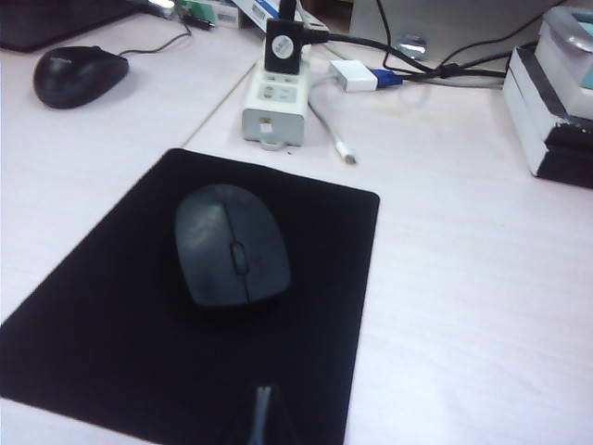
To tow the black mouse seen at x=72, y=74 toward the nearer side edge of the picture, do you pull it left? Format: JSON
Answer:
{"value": "yes"}
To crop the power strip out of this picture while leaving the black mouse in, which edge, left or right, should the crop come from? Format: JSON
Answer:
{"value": "right"}
